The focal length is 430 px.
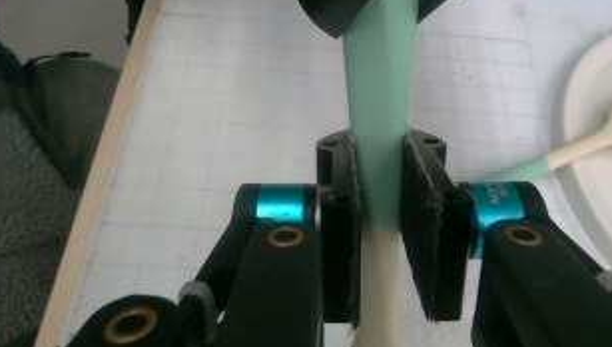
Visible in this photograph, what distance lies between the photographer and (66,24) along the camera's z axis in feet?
3.563

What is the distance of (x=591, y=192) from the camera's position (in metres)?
0.215

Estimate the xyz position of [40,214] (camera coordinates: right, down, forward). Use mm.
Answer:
(-138, 21, 235)

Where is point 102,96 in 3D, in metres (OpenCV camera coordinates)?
(-0.157, -0.060, 0.342)

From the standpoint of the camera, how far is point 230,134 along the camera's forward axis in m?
0.239

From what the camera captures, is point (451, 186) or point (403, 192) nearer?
point (451, 186)

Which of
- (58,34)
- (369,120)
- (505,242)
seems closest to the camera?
(505,242)

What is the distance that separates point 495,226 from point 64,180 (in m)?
0.260

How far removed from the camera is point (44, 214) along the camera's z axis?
0.237 m

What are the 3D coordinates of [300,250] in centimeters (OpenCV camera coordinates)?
(-0.1, 1.2, 6.6)

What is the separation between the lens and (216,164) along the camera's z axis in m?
0.231

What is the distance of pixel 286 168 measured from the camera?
9.07 inches

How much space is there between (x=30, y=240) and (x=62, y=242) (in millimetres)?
16

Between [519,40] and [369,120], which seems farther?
[519,40]

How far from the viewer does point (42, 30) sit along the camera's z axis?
1075 millimetres

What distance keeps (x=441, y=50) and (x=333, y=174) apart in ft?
0.692

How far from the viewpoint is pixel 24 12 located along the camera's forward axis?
3.609ft

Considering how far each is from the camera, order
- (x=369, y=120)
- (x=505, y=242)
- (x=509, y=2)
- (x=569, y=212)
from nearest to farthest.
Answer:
(x=505, y=242)
(x=369, y=120)
(x=569, y=212)
(x=509, y=2)

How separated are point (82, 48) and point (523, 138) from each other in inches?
42.57

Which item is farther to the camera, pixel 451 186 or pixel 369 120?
pixel 369 120

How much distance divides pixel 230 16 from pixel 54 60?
179mm

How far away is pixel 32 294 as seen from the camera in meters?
0.223

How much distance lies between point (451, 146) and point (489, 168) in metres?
0.024
